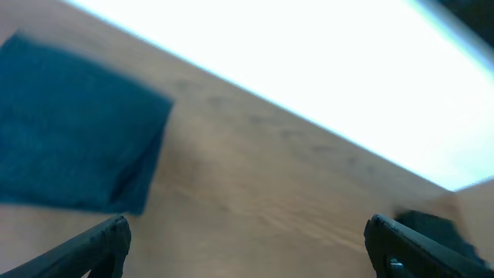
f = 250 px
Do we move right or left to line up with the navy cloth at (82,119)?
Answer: Left.
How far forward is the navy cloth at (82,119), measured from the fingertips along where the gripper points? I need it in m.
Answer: 0.294 m.
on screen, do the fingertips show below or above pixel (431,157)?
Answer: Below.
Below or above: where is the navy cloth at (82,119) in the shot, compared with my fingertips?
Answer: Above.
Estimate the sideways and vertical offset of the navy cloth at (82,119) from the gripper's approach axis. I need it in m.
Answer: Left: 0.262 m, down: 0.071 m.
